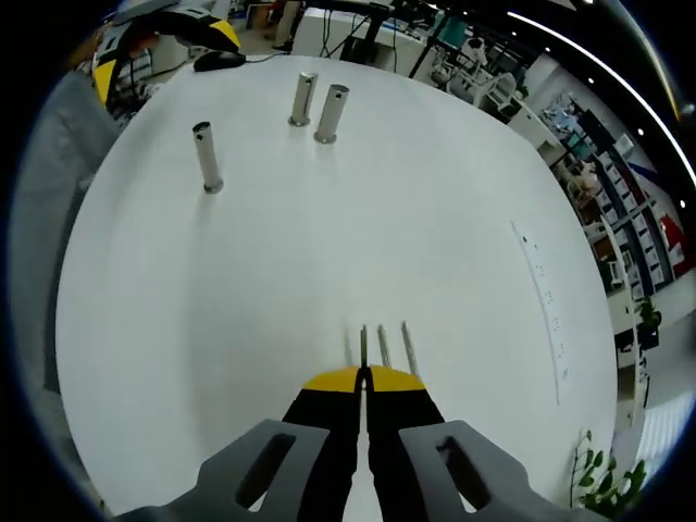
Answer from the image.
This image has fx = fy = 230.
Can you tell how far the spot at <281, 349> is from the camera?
13.3 centimetres from the camera.
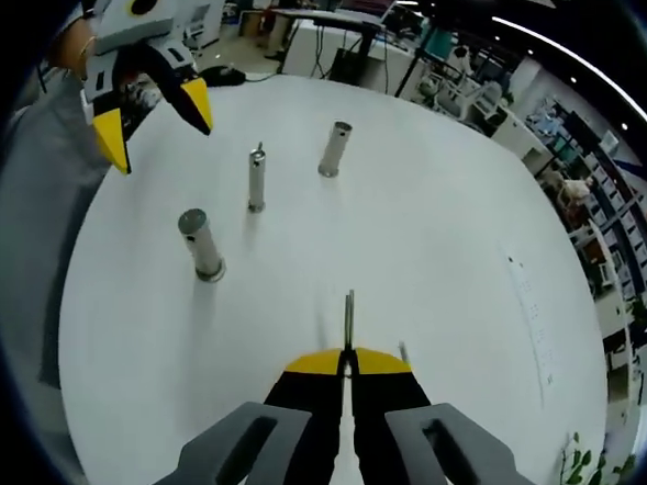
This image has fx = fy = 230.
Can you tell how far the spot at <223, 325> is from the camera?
15.5 centimetres from the camera.
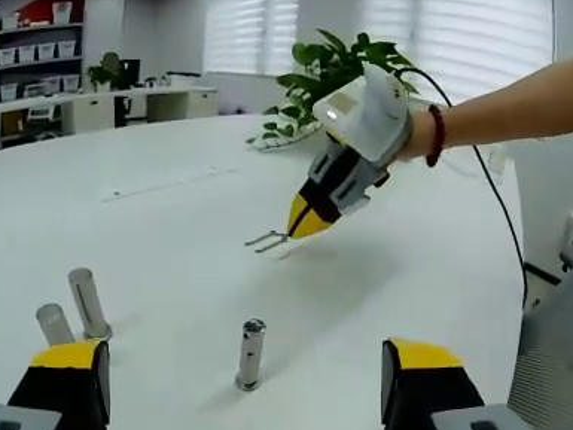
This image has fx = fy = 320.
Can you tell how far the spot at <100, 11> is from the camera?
365.3 centimetres from the camera.
